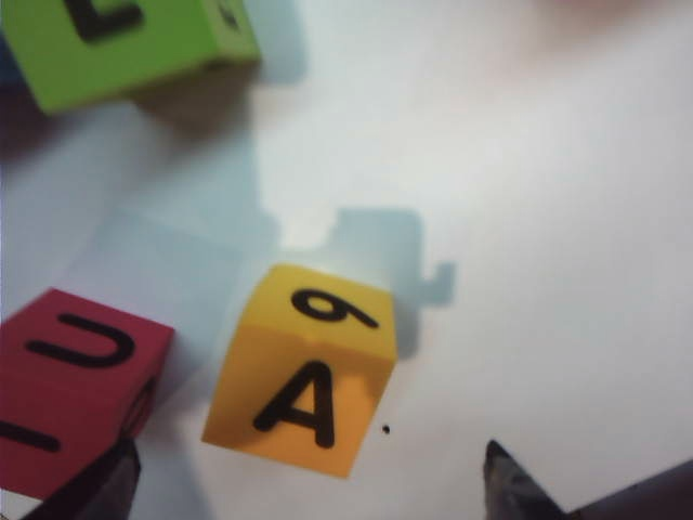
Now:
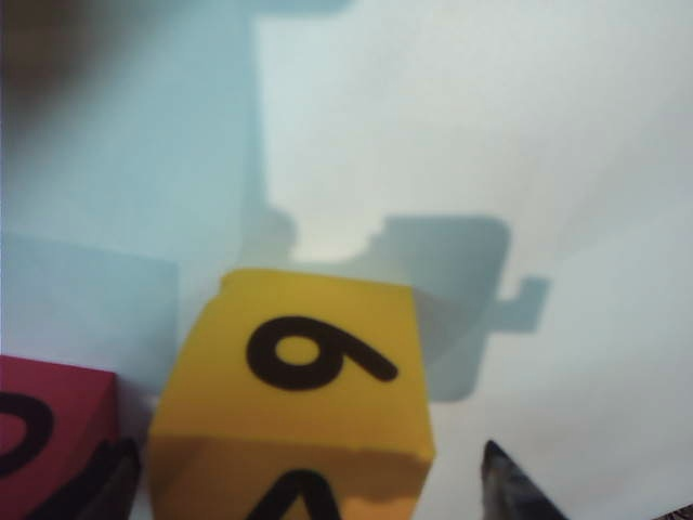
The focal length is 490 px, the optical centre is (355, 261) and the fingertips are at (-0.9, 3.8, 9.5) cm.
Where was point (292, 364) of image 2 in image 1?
[318, 310]
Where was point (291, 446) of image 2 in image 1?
[316, 344]
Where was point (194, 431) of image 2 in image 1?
[265, 324]
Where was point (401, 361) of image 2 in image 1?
[380, 321]
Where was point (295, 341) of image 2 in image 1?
[318, 300]
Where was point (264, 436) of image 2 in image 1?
[302, 336]
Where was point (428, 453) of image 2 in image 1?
[392, 357]
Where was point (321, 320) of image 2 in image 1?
[333, 294]
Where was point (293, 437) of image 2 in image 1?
[318, 340]
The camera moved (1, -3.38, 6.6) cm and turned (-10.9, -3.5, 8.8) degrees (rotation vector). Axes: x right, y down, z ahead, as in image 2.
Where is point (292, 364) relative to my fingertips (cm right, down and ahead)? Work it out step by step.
Same point in image 1: (318, 310)
Lens distortion: small
Corrected for the turn = (318, 310) rotated by (10.9, 3.5, -8.8) degrees = (349, 220)
Disparity in y = 220 − 364 = -144 px
Pixels from centre = 220 − 261 = -41 px
Depth = (focal length × move down − pixels from centre × move ahead) ÷ disparity = (490 × (-3.38) − (-41) × 6.6) ÷ (-144) = (-1656.2 − (-270.6)) ÷ (-144) = -1385.6 ÷ (-144) = 9.6 cm
Right of the camera = (x − centre x) × depth ÷ focal length = (292 − 355) × 9.6 ÷ 490 = -1.2 cm
Down from the camera = (y − centre y) × depth ÷ focal length = (364 − 261) × 9.6 ÷ 490 = 2.0 cm
Offset = (right, down, depth) − fingertips = (-1.2, 2.0, 9.6) − (-0.9, 3.8, 9.5) = (-0.3, -1.8, 0.1) cm
Between the fingers? maybe
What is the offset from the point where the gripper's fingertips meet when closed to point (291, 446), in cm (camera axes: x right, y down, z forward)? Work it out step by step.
Same point in image 1: (316, 344)
Lens distortion: small
Corrected for the turn = (316, 344) rotated by (10.9, 3.5, -8.8) degrees = (352, 253)
Disparity in y = 253 − 446 = -193 px
Pixels from centre = 253 − 261 = -8 px
Depth = (focal length × move down − pixels from centre × move ahead) ÷ disparity = (490 × (-3.38) − (-8) × 6.6) ÷ (-193) = (-1656.2 − (-52.8)) ÷ (-193) = -1603.4 ÷ (-193) = 8.3 cm
Right of the camera = (x − centre x) × depth ÷ focal length = (291 − 355) × 8.3 ÷ 490 = -1.1 cm
Down from the camera = (y − centre y) × depth ÷ focal length = (446 − 261) × 8.3 ÷ 490 = 3.1 cm
Offset = (right, down, depth) − fingertips = (-1.1, 3.1, 8.3) − (-0.9, 3.8, 9.5) = (-0.2, -0.7, -1.2) cm
Between the fingers? maybe
